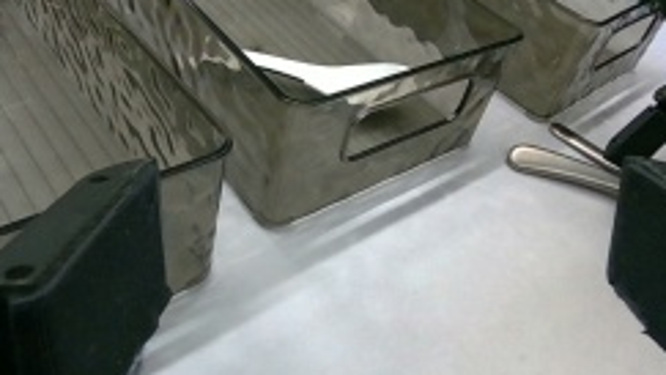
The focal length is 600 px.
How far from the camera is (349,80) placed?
1.149 ft

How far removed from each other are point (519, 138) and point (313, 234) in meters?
0.16

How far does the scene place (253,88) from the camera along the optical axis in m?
0.24

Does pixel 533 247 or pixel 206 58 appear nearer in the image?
pixel 206 58

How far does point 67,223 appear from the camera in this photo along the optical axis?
0.252ft

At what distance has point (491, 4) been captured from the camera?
376mm

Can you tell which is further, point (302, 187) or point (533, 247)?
point (533, 247)

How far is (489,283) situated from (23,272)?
0.805ft

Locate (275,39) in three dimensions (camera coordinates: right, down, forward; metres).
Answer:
(-0.038, -0.099, 0.393)

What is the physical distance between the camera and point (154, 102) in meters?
0.24

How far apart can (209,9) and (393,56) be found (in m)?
0.13

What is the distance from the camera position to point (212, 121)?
211mm

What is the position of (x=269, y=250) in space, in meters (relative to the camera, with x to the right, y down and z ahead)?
(-0.028, 0.028, 0.273)

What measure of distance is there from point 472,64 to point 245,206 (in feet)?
0.43

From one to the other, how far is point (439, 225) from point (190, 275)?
0.13m

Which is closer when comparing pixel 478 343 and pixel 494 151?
pixel 478 343

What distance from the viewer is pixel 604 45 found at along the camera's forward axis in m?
0.36

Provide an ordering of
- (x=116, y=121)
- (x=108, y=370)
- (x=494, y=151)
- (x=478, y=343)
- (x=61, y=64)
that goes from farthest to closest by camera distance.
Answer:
(x=494, y=151), (x=61, y=64), (x=116, y=121), (x=478, y=343), (x=108, y=370)

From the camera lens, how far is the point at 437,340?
0.26 meters

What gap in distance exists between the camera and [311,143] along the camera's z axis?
0.810 feet

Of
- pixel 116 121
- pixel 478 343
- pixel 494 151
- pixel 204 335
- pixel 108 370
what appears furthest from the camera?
pixel 494 151

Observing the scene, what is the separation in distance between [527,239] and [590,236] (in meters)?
0.04

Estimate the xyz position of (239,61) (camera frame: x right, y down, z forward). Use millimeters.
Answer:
(-38, -52, 243)
